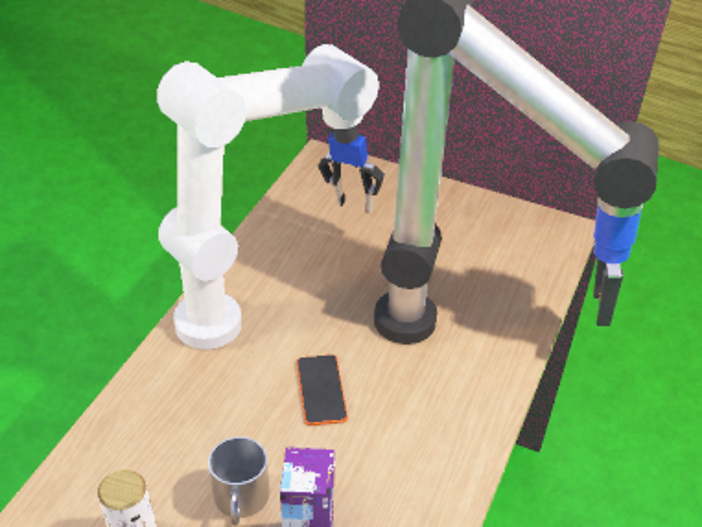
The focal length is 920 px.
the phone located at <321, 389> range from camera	155 cm
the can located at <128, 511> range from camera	125 cm
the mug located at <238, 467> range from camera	142 cm
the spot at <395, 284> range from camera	156 cm
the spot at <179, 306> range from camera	165 cm
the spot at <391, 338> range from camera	164 cm
